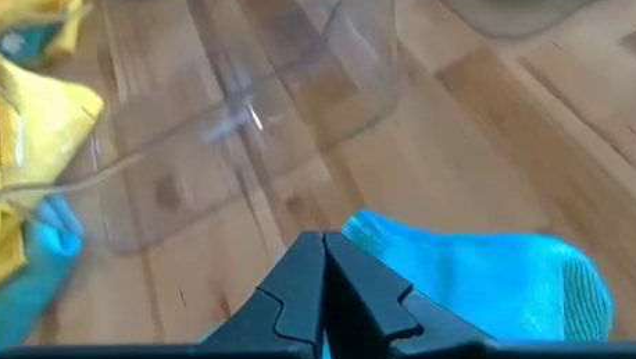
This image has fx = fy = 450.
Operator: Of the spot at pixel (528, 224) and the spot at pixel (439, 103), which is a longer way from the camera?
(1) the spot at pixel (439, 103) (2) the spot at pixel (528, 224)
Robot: (1) the spot at pixel (439, 103)
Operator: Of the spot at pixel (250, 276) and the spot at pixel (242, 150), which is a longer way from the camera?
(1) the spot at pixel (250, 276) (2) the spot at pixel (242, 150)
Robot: (2) the spot at pixel (242, 150)
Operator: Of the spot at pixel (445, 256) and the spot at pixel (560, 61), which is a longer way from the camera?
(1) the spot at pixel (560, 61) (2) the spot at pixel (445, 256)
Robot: (1) the spot at pixel (560, 61)
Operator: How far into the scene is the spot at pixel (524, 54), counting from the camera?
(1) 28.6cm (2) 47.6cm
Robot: (1) 28.6cm
